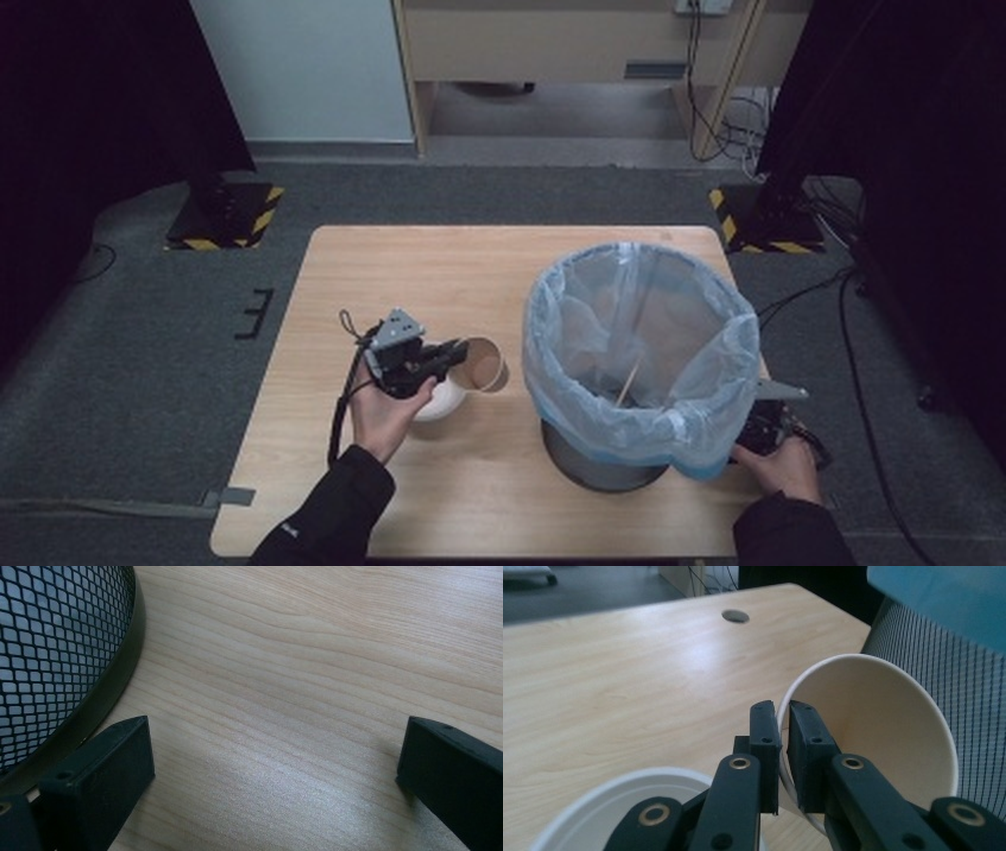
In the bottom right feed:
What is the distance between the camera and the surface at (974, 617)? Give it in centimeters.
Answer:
11.1 cm
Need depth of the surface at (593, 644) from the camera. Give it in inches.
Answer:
13.3 in
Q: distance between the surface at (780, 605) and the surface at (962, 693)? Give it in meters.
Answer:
0.436 m
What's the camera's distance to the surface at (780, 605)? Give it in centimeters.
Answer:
53.5 cm
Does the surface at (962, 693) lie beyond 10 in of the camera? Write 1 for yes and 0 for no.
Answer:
0
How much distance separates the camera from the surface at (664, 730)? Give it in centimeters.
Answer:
26.7 cm
